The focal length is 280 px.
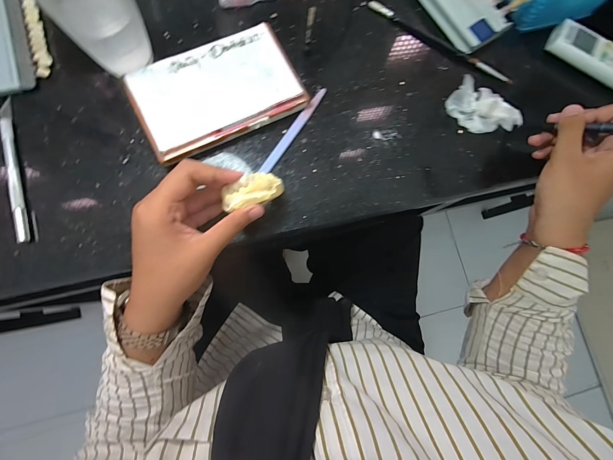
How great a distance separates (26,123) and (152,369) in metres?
0.255

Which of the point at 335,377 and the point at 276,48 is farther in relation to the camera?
the point at 276,48

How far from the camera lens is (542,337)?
285 mm

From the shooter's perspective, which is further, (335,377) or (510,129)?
(510,129)

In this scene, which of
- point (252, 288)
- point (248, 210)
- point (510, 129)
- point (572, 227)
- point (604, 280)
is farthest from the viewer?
point (604, 280)

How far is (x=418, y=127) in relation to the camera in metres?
0.307

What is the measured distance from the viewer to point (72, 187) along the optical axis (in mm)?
258

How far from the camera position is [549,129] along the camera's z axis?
0.285m

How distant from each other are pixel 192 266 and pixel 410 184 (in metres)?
0.223

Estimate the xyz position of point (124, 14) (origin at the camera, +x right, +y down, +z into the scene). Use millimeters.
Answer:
(-148, -176, 231)

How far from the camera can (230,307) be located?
453mm

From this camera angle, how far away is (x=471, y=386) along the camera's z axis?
215 millimetres

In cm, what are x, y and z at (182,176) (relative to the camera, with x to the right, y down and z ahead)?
(-8.8, -3.8, 20.3)

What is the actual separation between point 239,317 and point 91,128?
308mm

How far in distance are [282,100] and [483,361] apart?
356 mm

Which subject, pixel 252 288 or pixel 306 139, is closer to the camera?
pixel 306 139

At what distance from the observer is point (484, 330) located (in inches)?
12.71

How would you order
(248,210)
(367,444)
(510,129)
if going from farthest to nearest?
(510,129)
(248,210)
(367,444)

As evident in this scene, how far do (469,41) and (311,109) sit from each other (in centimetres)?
19.5

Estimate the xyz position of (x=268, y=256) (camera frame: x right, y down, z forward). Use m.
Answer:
(-0.061, 0.043, 0.466)

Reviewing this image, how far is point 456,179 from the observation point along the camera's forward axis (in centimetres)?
30.2

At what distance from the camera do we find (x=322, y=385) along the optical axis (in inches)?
9.14

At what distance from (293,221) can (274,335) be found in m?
0.195
